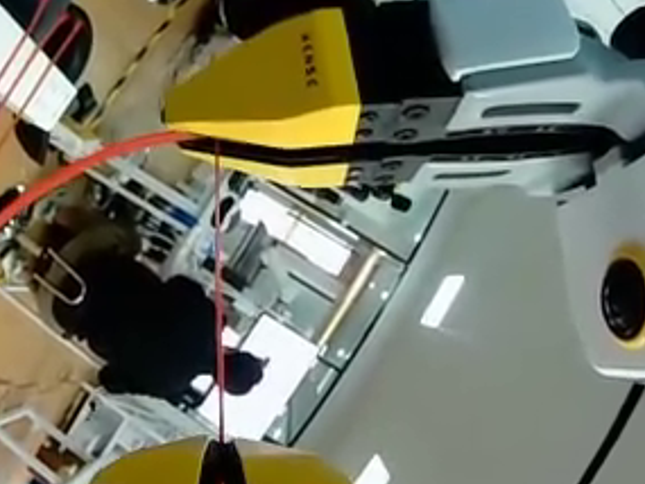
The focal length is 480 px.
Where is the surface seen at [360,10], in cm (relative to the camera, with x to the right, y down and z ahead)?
(1.0, -5.1, 9.7)

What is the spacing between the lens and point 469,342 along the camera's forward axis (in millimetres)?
3654

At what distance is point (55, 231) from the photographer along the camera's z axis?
6.539 ft

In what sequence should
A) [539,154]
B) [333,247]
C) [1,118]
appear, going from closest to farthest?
[539,154]
[1,118]
[333,247]

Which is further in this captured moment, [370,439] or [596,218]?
[370,439]

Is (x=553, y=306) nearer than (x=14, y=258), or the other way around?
(x=14, y=258)

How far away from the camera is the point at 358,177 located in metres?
0.139

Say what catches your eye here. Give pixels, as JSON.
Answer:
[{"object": "thin red strap", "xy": [220, 331]}]

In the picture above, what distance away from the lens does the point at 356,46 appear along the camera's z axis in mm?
96

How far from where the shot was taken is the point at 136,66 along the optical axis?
6.936 feet

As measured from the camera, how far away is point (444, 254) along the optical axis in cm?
581.9

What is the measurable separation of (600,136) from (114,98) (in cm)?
234.4

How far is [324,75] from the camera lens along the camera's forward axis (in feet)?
0.316

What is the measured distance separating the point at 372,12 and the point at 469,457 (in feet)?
9.659

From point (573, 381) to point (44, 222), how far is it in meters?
2.680

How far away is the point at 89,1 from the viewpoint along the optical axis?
1.512m

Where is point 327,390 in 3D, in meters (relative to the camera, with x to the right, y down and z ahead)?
(0.103, 1.875, 5.890)

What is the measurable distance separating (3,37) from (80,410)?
4.751 meters
